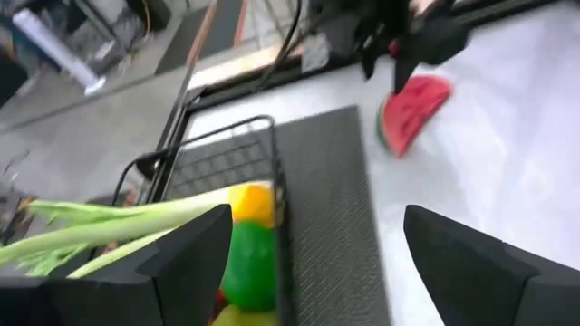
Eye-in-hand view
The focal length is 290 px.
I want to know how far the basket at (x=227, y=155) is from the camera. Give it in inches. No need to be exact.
Depth: 21 in.

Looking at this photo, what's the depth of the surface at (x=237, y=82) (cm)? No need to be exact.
It's about 65 cm away.

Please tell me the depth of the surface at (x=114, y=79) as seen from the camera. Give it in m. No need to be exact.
Approximately 3.29 m.

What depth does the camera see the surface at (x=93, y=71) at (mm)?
Its depth is about 3456 mm.

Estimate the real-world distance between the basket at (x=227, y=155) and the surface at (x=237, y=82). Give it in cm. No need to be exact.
Best guess: 21 cm.

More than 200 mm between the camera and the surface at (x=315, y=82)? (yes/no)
Yes

